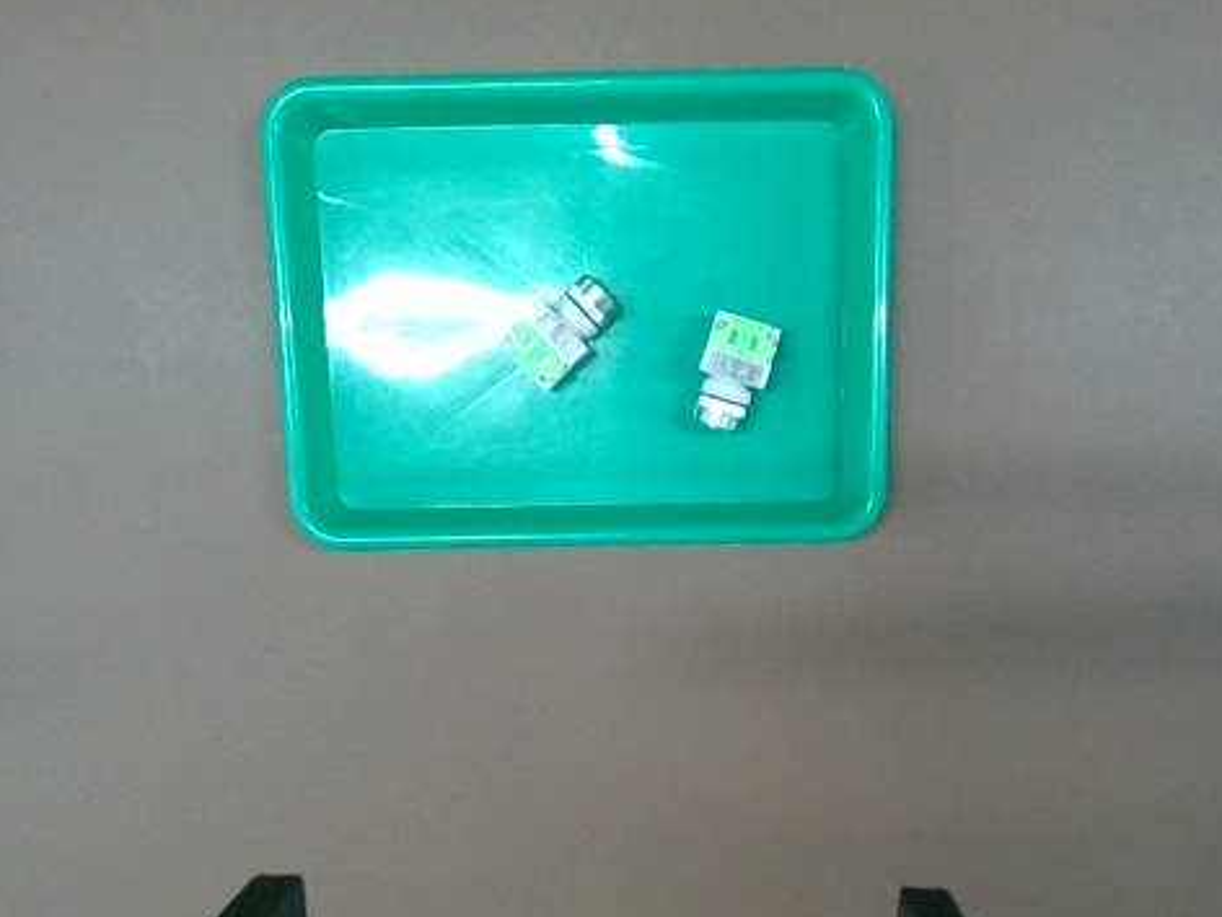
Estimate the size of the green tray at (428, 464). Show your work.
Real size ≈ 33.7 cm
Opposite edges: (275, 313), (888, 305)
Apparent size = √((888 - 275)² + (313 - 305)²) = 613 px
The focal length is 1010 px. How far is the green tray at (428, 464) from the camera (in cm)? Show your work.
Distance = focal length · real size / apparent size = 1010 · 33.7 / 613 = 55.5 cm
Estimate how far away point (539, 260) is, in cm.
56.7
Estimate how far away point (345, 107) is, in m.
0.54
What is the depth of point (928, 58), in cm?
54.8
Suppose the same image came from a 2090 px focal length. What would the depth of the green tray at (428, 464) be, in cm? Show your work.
Distance = focal length · real size / apparent size = 2090 · 33.7 / 613 = 114.9 cm
